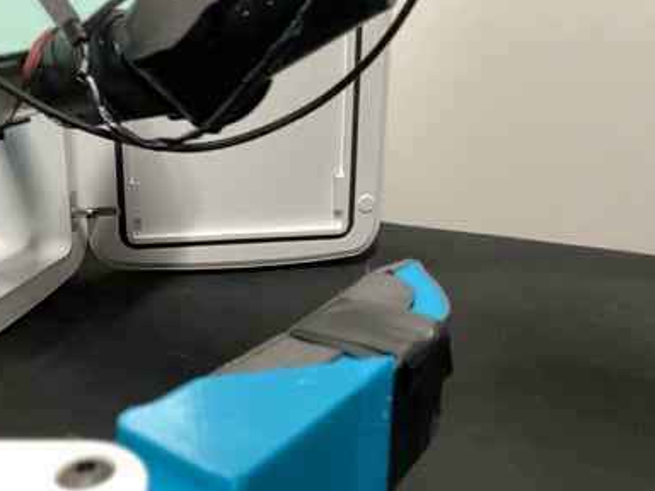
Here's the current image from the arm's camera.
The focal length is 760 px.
What's the z-distance of the spot at pixel (422,89) from the camera? A rough figure will do. Reply in plain English. Answer: 0.81 m.
How distant is the spot at pixel (77,231) from the open door @ (307,137)? A rough figure will do. Reply in plain English. Answer: Straight line: 0.23 m.
Distance of the open door @ (307,137) from the lens? A rough figure will do. Reply in plain English. Answer: Approximately 0.71 m.
In terms of distance from the camera, does the spot at pixel (26,406) exceed the spot at pixel (562,174)? (yes/no) Answer: No.
Give me the range from the camera to the spot at pixel (645,79). A rough figure will do. Reply in plain English. Answer: Estimated at 0.76 m.
Estimate how far from the lens the spot at pixel (69,307) is. A rough figure will do. Reply in plain English. Answer: Somewhere near 0.63 m.
